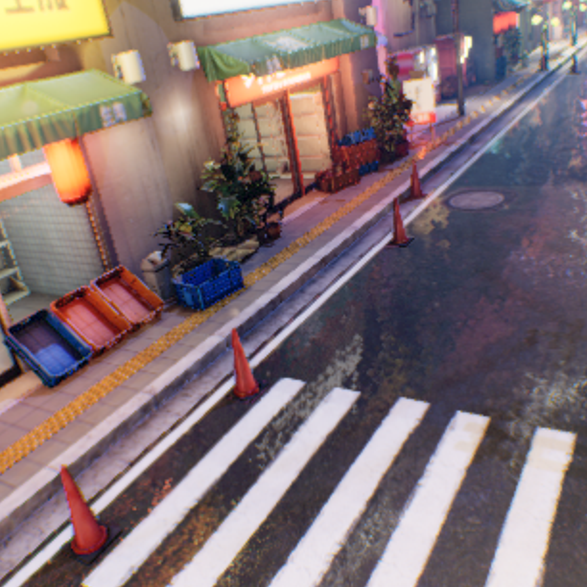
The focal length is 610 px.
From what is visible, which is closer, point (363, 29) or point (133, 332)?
point (133, 332)

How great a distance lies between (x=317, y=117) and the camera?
49.2 ft

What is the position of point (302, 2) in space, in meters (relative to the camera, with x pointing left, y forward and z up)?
(-0.19, 12.71, 6.17)

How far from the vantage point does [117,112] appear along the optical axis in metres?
7.89

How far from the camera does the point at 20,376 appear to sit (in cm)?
828

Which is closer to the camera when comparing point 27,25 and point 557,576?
point 557,576

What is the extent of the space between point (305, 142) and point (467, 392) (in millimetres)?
10197

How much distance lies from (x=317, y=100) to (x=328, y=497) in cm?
1098

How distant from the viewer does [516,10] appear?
2410cm

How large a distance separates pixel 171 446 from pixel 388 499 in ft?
8.14

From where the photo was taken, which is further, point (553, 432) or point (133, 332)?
point (133, 332)

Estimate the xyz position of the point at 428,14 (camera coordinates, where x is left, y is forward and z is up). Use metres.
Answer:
(-5.00, 22.13, 10.34)

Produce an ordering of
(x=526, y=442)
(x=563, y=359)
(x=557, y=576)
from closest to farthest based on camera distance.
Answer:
(x=557, y=576) → (x=526, y=442) → (x=563, y=359)

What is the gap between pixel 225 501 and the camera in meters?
5.82

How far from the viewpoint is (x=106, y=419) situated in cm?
701

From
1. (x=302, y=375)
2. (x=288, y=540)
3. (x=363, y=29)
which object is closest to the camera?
(x=288, y=540)

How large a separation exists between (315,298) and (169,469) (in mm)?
3885

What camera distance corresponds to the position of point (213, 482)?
608 centimetres

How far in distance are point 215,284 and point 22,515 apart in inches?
168

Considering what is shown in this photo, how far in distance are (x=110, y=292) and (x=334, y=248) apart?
385cm

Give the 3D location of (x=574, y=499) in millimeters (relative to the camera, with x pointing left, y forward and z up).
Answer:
(-2336, 5140, -1699)

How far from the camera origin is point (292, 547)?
5196mm

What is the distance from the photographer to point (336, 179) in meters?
13.7
